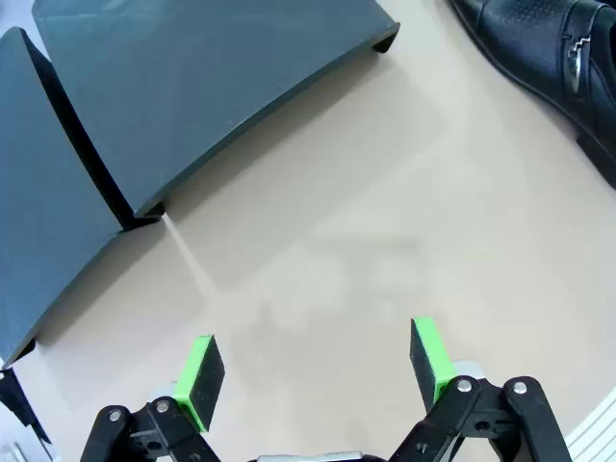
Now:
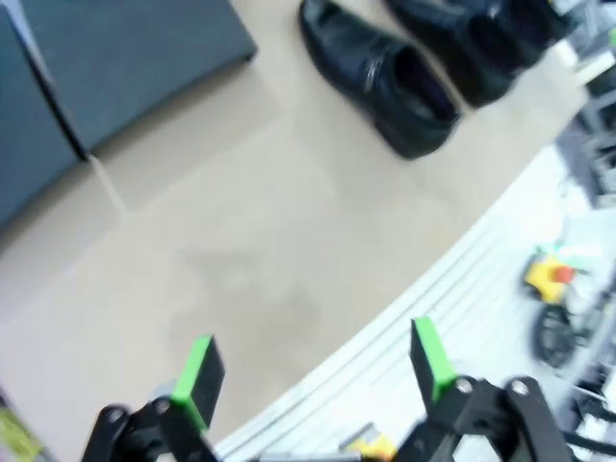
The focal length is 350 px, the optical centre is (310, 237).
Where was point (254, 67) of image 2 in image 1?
[391, 60]
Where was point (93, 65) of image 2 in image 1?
[132, 84]
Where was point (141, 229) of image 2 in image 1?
[238, 321]
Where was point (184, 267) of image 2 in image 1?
[304, 377]
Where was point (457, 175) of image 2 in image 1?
out of view
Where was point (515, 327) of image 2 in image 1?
out of view
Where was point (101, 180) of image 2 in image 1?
[177, 247]
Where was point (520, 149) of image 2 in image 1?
out of view
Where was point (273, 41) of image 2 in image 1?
[412, 20]
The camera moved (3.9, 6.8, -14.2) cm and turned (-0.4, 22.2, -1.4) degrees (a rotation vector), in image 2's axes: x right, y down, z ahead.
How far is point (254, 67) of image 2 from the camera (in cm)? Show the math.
Same point in image 1: (391, 60)
Lens distortion: too large to triangulate
Depth by eye: about 40.2 cm
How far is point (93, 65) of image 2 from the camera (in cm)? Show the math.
Same point in image 1: (132, 84)
Lens distortion: too large to triangulate
Depth by eye: about 28.0 cm
